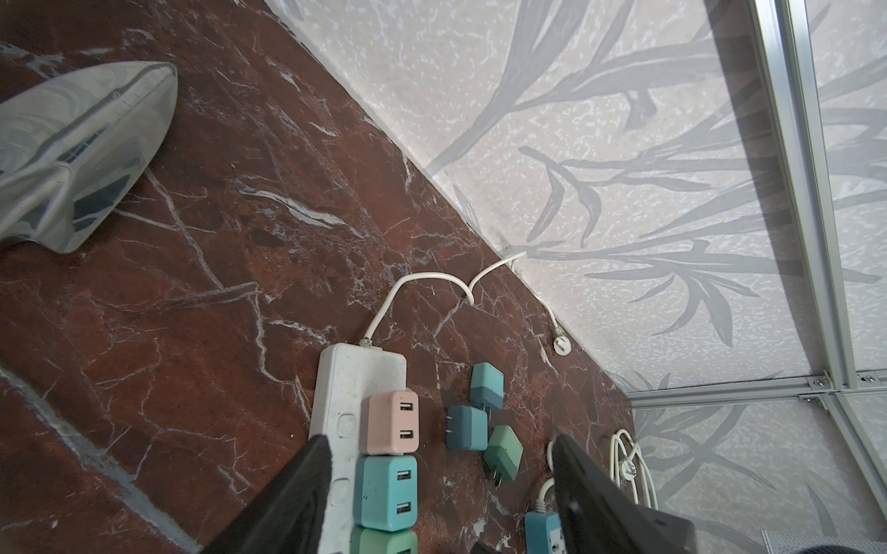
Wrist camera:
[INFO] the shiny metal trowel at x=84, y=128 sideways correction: 23 cm left
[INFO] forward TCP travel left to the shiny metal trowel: 16 cm
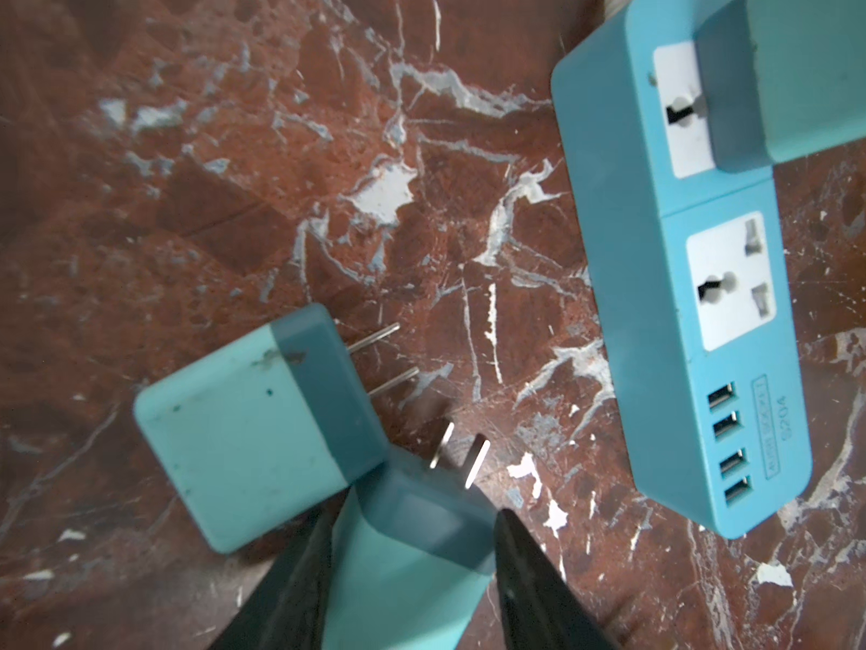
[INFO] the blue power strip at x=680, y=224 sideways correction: 8 cm right
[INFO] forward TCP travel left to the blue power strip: 5 cm
